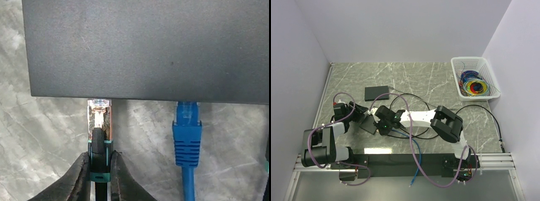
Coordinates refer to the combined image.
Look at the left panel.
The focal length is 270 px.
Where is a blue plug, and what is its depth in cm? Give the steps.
Position in the image: (187, 134)
Edges: (175, 154), (198, 154)
Apparent span = 198 - 175 = 23 px
True span ≈ 1.1 cm
Depth = focal length × true span / apparent span = 270 × 1.1 / 23 = 12.9 cm
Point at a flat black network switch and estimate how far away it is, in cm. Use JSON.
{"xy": [173, 32], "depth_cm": 10.3}
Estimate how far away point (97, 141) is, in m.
0.131
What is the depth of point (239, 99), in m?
0.104
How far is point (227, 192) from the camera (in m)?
0.142
